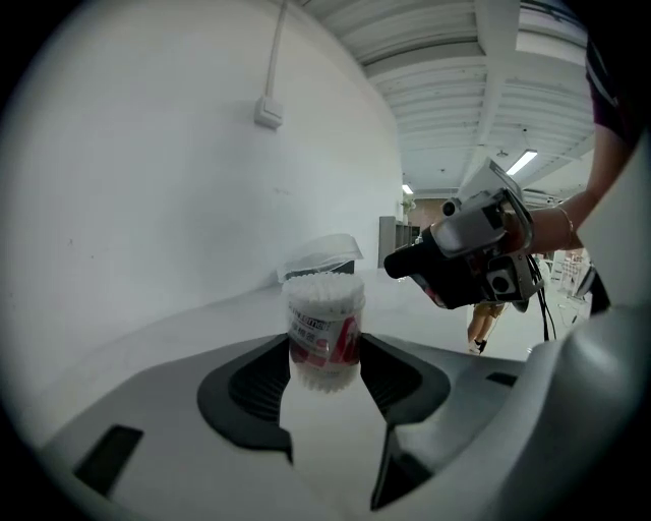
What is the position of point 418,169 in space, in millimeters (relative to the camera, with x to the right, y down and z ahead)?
(2635, -2601, 3585)

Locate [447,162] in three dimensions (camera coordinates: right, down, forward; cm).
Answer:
(304.4, -247.9, 285.3)

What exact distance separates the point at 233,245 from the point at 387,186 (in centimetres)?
142.3

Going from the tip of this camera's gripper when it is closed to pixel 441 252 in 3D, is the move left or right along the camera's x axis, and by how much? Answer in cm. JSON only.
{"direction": "right", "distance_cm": 6.5}

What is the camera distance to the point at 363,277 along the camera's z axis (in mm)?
597

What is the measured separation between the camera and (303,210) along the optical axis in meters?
0.579

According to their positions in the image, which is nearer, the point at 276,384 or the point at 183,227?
the point at 276,384

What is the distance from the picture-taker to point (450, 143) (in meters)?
2.134

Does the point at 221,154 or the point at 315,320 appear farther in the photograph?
the point at 221,154

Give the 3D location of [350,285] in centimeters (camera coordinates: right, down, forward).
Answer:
(1.4, 1.4, 8.8)

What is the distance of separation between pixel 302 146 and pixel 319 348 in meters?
0.682

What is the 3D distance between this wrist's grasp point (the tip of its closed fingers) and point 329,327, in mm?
41

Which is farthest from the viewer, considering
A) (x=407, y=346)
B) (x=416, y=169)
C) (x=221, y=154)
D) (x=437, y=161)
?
(x=416, y=169)

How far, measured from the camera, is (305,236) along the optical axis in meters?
0.606

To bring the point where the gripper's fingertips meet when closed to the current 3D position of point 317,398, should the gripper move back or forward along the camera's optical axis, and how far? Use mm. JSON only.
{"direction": "forward", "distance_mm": 39}

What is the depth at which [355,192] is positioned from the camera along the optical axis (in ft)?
2.862

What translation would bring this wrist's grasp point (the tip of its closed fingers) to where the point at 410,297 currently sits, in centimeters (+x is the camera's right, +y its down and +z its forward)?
(23.7, 5.3, 29.5)

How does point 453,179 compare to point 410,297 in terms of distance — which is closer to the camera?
point 410,297

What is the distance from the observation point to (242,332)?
0.264 metres

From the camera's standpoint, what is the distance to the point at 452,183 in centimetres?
419.3

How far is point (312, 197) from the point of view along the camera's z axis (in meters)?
0.608

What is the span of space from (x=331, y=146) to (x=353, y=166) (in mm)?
225

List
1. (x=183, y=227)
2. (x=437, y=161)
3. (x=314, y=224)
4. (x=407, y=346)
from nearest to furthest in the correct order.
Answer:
1. (x=407, y=346)
2. (x=183, y=227)
3. (x=314, y=224)
4. (x=437, y=161)

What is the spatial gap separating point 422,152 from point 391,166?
2.451m

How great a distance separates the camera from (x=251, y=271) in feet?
1.463

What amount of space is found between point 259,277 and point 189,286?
8.15 inches

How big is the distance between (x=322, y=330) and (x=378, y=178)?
4.504 feet
